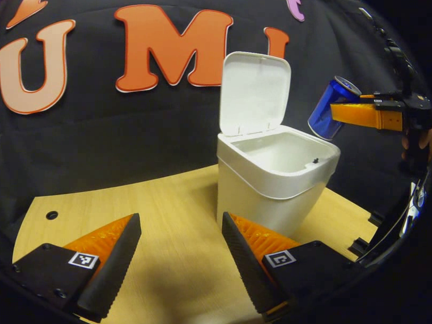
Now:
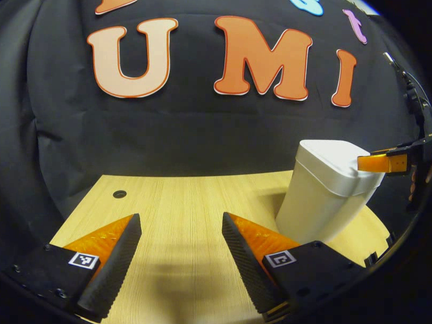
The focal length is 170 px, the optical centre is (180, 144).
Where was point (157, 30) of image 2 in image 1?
[53, 34]
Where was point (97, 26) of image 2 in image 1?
[4, 42]
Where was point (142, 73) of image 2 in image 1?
[42, 84]
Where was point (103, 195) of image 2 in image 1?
[37, 218]
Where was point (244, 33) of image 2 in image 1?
[147, 21]
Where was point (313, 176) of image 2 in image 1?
[241, 174]
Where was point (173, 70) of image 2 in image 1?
[70, 75]
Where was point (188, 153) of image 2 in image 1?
[105, 162]
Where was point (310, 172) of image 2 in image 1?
[236, 168]
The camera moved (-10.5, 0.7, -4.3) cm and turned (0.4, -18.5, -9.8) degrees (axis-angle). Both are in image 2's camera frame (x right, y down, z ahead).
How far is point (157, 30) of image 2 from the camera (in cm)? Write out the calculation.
In image 1: (53, 34)
Lens distortion: too large to triangulate
Depth ≈ 39.1 cm
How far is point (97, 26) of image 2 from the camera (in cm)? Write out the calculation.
In image 1: (4, 42)
Lens distortion: too large to triangulate
Depth ≈ 37.3 cm
